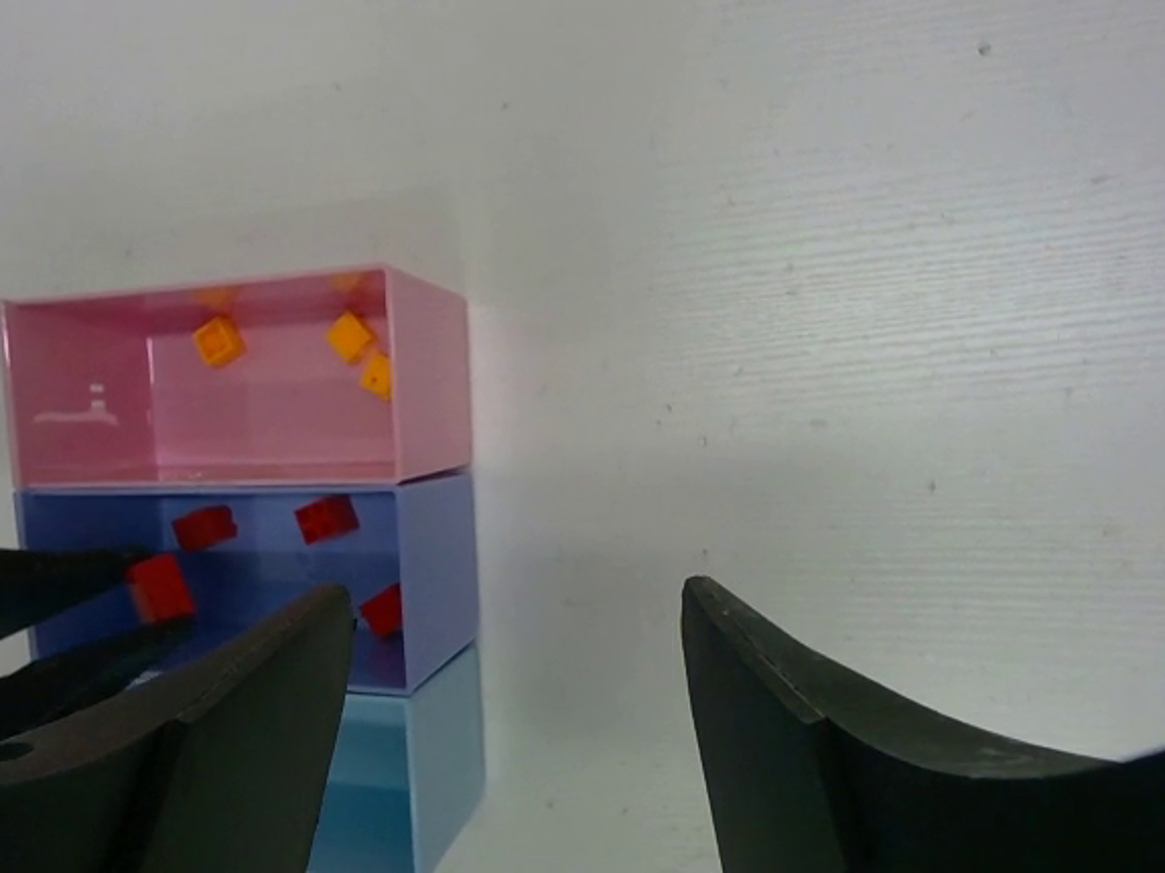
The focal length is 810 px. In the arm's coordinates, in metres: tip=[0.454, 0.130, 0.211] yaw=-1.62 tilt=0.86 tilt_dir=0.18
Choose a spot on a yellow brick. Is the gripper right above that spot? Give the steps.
Yellow brick: at (348, 336)
Spot straight below the gripper: (650, 521)
Error right in the picture ≈ -0.123 m
Error up in the picture ≈ 0.079 m
Picture right, in the arm's axes = (cos(yaw), sin(yaw)) = (cos(-1.62), sin(-1.62)) = (-0.049, -0.999)
Picture up, in the arm's axes = (-sin(yaw), cos(yaw)) = (0.999, -0.049)
Move = error right × picture right + error up × picture up = -0.123 × (-0.049, -0.999) + 0.079 × (0.999, -0.049) = (0.085, 0.119) m
Target = tip + move = (0.454, 0.130) + (0.085, 0.119) = (0.539, 0.249) m
Length of the move = √(0.085² + 0.119²) = 0.146 m
Lined up (within 0.02 m)? 0.146 ≥ 0.02, so no
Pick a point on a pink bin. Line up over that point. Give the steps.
Pink bin: at (118, 405)
Spot straight below the gripper: (650, 521)
Error right in the picture ≈ -0.234 m
Error up in the picture ≈ 0.054 m
Picture right, in the arm's axes = (cos(yaw), sin(yaw)) = (cos(-1.62), sin(-1.62)) = (-0.049, -0.999)
Picture up, in the arm's axes = (-sin(yaw), cos(yaw)) = (0.999, -0.049)
Move = error right × picture right + error up × picture up = -0.234 × (-0.049, -0.999) + 0.054 × (0.999, -0.049) = (0.065, 0.231) m
Target = tip + move = (0.454, 0.130) + (0.065, 0.231) = (0.519, 0.361) m
Length of the move = √(0.065² + 0.231²) = 0.240 m
Lined up already (within 0.02 m)? 0.240 ≥ 0.02, so no
